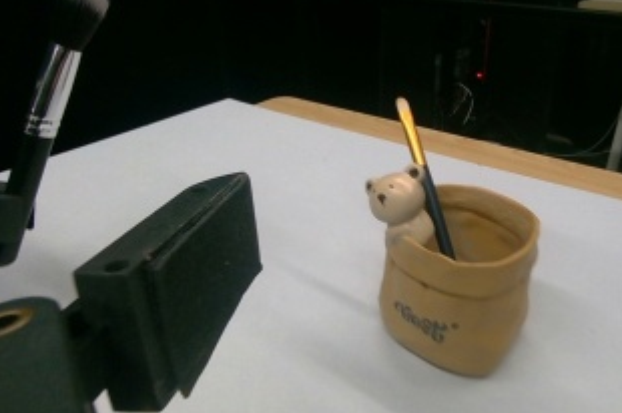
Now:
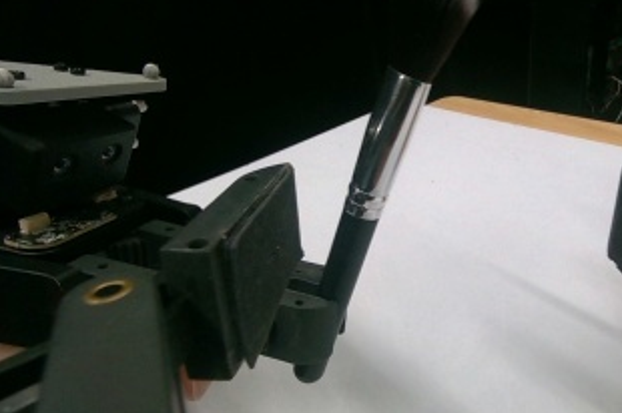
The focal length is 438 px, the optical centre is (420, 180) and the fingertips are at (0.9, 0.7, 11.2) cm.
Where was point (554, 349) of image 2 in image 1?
[310, 327]
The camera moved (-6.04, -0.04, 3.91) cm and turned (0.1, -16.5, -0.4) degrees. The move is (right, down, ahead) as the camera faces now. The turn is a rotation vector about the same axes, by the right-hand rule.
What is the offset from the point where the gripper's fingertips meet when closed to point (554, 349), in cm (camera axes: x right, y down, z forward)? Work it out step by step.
In image 1: (310, 327)
Lens distortion: small
Corrected for the turn = (310, 327) rotated by (-0.1, 16.5, 0.4) degrees = (437, 323)
Shift in x = 437 - 554 = -117 px
Pixels from centre = 437 - 420 = 17 px
Depth = (focal length · move right - pixels from centre · move ahead) / shift = (438 · (-6.04) - 17 · 3.91) / (-117) = (-2645.52 - 66.47) / (-117) = -2711.99 / (-117) = 23.2 cm
Right of the camera ≈ 7.2 cm
Down from the camera ≈ 9.1 cm
From the fingertips = (right, down, depth) - fingertips = (7.2, 9.1, 23.2) - (0.9, 0.7, 11.2) = (6.3, 8.4, 12.0) cm
Would closing now pinch that exact spot? no
